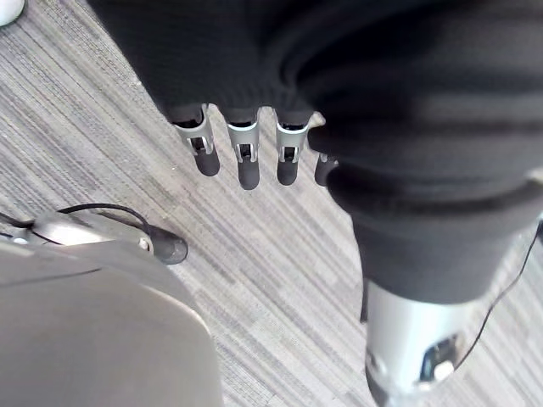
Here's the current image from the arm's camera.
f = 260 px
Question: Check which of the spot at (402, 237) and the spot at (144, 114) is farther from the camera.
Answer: The spot at (144, 114).

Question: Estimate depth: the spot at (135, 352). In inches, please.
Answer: 3.5 in.

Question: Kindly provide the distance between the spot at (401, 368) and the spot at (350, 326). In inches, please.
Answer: 26.2 in.

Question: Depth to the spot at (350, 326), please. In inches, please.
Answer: 27.2 in.

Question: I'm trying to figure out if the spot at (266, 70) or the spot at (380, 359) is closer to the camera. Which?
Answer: The spot at (266, 70).

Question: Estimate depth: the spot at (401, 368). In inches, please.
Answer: 3.7 in.

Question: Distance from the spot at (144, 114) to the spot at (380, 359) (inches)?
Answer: 23.5 in.

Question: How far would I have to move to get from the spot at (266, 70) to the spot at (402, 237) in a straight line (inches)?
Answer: 2.3 in.

